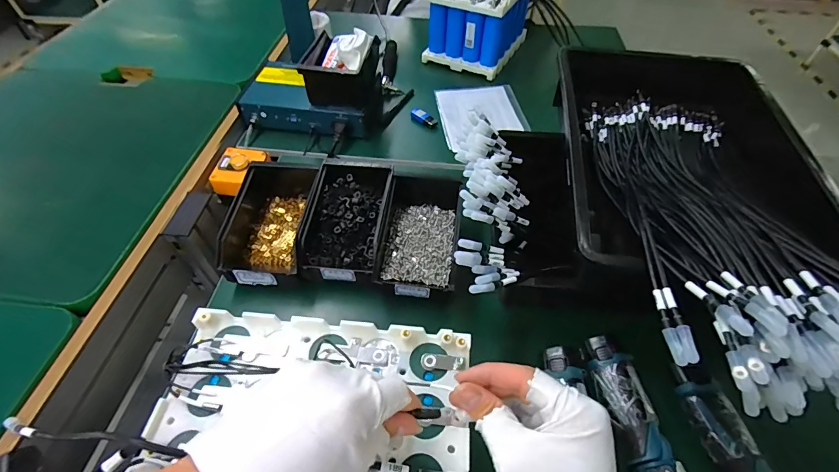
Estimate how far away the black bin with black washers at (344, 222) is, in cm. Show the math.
Endpoints: (353, 165), (330, 280)
Actual size ~ 16.5 cm
Size in the image = sqrt((353 - 330)**2 + (280 - 165)**2) = 117 px
Focal length ~ 400 px
Depth = focal length * actual size / size in the image = 400 * 16.5 / 117 = 56.4 cm
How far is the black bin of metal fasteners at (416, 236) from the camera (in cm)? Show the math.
Endpoints: (416, 176), (416, 298)
Actual size ~ 17.2 cm
Size in the image = 298 - 176 = 122 px
Depth = focal length * actual size / size in the image = 400 * 17.2 / 122 = 56.4 cm
